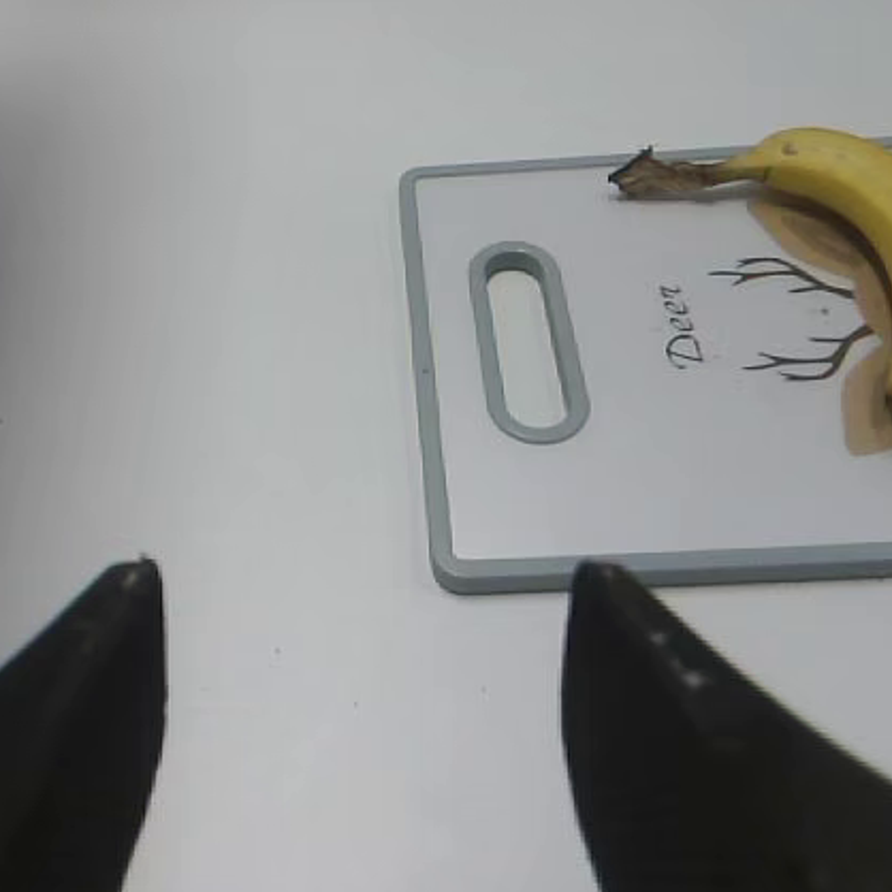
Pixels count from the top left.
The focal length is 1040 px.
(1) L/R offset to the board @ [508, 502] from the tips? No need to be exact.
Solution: Should be 6 cm right.
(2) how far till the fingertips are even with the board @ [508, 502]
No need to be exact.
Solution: It's 25 cm.
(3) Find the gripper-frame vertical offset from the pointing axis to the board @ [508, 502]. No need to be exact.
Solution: It's 11 cm down.
